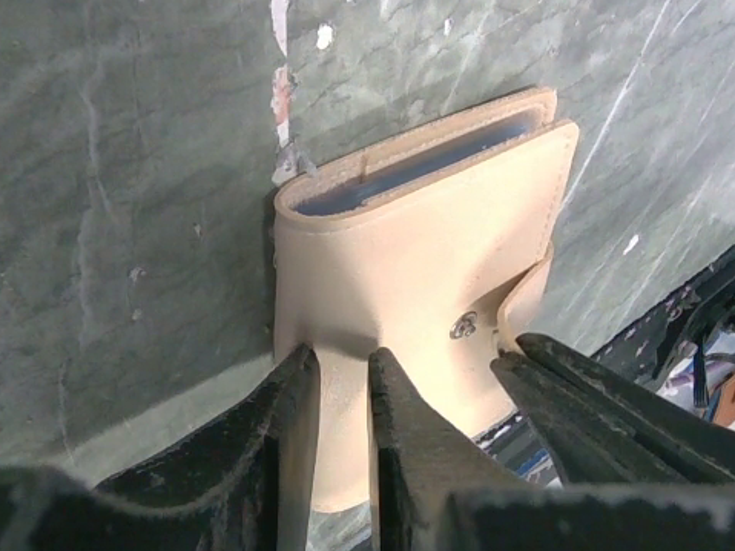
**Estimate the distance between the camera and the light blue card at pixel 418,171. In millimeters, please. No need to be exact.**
Around 143mm.

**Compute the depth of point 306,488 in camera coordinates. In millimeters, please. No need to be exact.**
Around 133mm.

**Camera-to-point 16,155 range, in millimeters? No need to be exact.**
Around 90mm.

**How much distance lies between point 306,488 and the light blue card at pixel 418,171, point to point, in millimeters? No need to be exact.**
Around 70mm.

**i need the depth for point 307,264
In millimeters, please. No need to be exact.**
Around 128mm.

